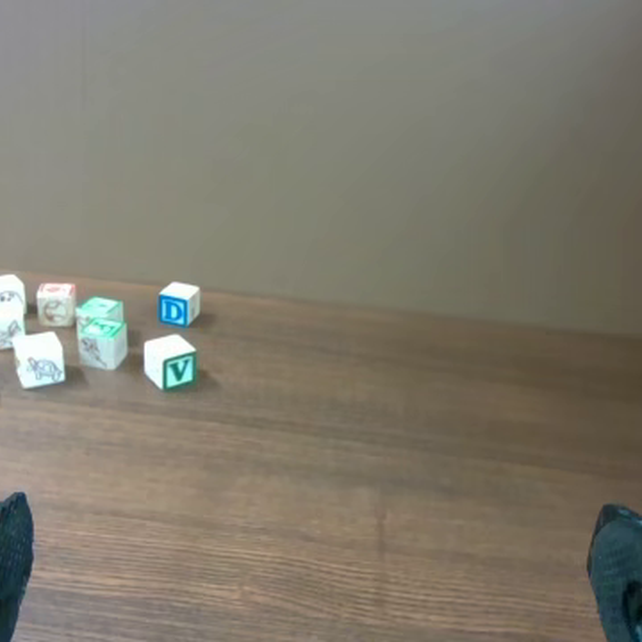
[request] Is the width of the green-printed cube @ (106, 332) above 0.09m? Answer yes or no.
[reply] no
[request] Estimate depth: the green-printed cube @ (106, 332). Report lengths in m.
[reply] 0.453
